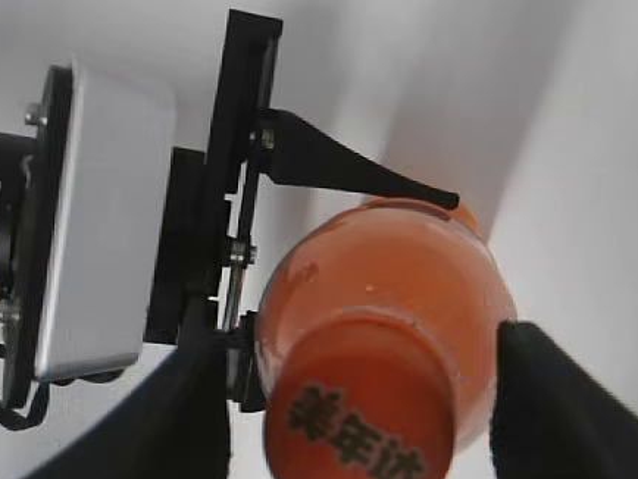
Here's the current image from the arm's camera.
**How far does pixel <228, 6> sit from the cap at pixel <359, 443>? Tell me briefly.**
~27.0 cm

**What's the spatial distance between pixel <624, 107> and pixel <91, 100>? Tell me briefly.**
The distance is about 24.1 cm.

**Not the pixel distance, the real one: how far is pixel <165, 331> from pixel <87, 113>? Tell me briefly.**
I'd say 9.5 cm.

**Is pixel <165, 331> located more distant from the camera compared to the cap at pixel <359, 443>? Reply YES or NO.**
YES

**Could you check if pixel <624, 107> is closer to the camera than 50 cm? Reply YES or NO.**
YES

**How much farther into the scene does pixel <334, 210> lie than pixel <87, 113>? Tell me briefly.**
18.4 cm behind.

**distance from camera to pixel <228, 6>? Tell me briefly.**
Pixel <228, 6> sits about 33.5 cm away.

